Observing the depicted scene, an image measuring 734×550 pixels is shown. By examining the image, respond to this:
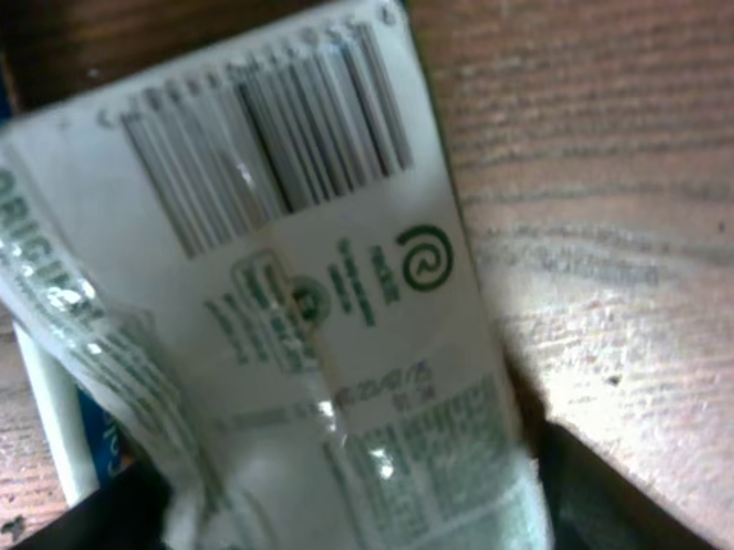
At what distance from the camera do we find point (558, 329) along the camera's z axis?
3.59 inches

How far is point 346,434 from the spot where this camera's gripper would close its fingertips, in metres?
0.02

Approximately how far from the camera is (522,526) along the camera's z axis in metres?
0.09

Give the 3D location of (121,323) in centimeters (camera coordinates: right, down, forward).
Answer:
(-3.1, 0.6, 6.1)

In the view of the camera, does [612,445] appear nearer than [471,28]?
No

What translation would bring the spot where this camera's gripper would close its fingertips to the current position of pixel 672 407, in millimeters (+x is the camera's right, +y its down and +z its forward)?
(63, -8, 4)

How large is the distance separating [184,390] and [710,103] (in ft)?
0.30

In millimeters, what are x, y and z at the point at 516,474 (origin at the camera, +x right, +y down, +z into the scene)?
(27, 37, 92)

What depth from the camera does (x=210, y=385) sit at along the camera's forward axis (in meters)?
0.07

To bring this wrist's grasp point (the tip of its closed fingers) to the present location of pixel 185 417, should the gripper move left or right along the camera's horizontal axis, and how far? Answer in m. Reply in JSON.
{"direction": "left", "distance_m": 0.022}

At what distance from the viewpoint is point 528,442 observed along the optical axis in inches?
3.87

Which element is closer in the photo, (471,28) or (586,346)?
(471,28)

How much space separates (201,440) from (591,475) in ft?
0.19

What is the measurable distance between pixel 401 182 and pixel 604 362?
5.6 centimetres

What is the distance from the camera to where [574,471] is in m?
0.08

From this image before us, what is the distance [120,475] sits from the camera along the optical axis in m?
0.07

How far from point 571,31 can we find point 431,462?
0.230 feet

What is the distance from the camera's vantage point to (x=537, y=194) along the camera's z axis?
82 millimetres

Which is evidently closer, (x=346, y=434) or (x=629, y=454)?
(x=346, y=434)

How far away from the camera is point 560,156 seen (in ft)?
0.26

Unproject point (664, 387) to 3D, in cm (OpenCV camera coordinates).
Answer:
(5.7, 2.2, 9.7)

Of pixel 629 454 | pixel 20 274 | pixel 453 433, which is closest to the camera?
pixel 20 274

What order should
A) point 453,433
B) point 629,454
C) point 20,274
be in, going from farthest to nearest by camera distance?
1. point 629,454
2. point 453,433
3. point 20,274

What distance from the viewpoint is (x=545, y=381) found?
0.312 ft

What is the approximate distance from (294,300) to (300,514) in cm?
3.6
